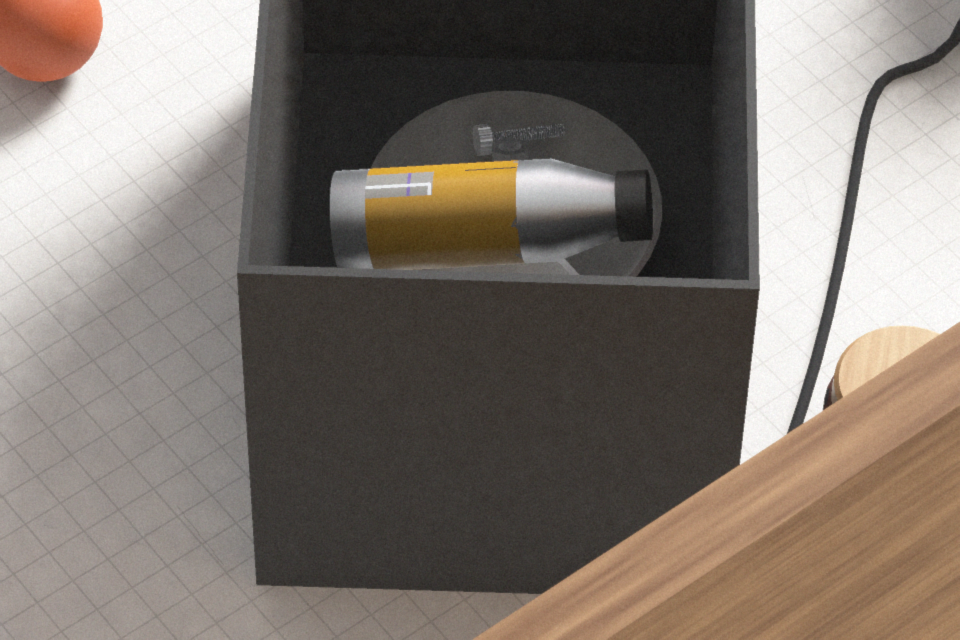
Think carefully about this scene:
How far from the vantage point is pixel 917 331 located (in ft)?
5.388

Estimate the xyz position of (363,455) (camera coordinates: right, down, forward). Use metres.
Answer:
(-0.047, 0.055, 1.608)

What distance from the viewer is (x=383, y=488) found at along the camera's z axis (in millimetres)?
1627

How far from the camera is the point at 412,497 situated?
163.2 cm

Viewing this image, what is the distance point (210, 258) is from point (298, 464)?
0.670 feet

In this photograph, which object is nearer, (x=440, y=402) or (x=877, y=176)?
(x=440, y=402)

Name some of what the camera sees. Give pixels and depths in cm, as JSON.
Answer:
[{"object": "bottle", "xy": [483, 213], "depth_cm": 166.0}, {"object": "bolt", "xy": [488, 136], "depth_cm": 178.9}]

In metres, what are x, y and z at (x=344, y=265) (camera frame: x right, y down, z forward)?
(-0.058, -0.023, 1.679)

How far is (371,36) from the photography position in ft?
6.076

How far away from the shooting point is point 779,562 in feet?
3.310

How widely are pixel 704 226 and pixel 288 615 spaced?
0.913ft

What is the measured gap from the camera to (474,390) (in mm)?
1569

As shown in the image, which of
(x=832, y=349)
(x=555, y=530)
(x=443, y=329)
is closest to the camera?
(x=443, y=329)

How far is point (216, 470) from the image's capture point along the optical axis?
5.656 feet

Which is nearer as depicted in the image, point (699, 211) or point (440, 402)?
point (440, 402)

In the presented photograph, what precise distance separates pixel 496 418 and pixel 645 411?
60mm

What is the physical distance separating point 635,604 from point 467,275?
54.3cm

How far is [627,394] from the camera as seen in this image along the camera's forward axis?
1.569 meters
